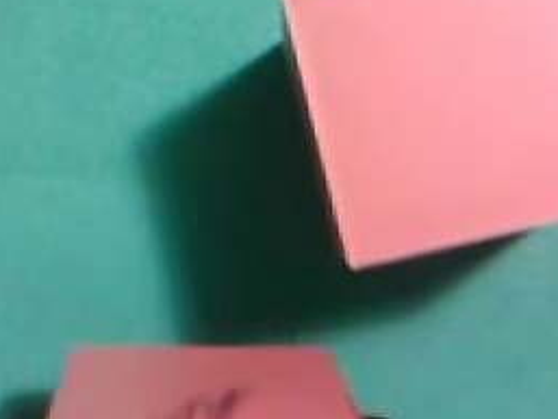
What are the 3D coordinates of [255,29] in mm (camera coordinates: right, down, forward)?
(-3, -24, 143)

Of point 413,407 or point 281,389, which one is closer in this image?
point 281,389

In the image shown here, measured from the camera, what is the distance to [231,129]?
5.62 inches

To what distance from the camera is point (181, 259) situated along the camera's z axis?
5.62 inches

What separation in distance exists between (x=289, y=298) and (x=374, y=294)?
0.44 inches

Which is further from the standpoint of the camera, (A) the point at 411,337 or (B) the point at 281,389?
(A) the point at 411,337

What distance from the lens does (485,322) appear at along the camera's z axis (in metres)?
0.142

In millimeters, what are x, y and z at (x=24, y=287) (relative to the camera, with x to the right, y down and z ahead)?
(-34, 11, 143)

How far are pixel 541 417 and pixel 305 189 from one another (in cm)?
4.2

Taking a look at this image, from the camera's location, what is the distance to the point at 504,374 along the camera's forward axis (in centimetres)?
14.2

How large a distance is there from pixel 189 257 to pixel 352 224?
0.120ft

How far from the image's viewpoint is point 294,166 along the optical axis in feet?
0.468

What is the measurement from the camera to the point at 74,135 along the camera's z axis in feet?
0.471

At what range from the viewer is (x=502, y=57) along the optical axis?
112 millimetres

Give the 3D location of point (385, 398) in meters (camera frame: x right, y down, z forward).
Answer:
(0.014, 0.025, 0.142)

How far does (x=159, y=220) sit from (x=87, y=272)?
0.039ft

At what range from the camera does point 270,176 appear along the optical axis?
14.3 cm

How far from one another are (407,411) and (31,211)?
57 millimetres

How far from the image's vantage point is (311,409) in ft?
0.341

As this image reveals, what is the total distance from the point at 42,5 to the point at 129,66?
0.015 metres
